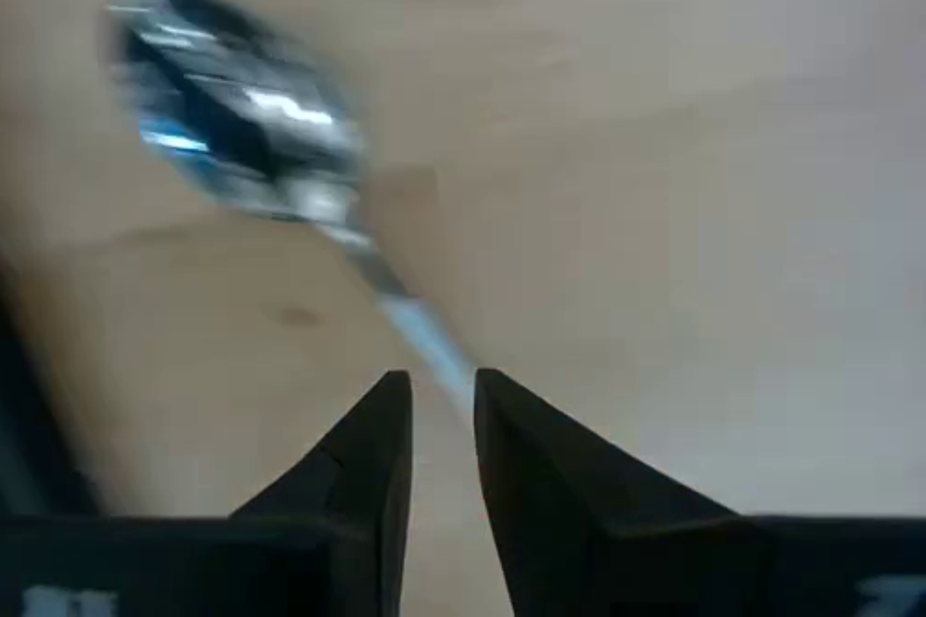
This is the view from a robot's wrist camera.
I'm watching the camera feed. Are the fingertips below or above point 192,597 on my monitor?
above
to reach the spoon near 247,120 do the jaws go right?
no
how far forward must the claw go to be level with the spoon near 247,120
33 millimetres
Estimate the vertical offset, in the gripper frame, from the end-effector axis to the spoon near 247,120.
47 millimetres up
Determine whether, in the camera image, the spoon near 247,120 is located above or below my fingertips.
above
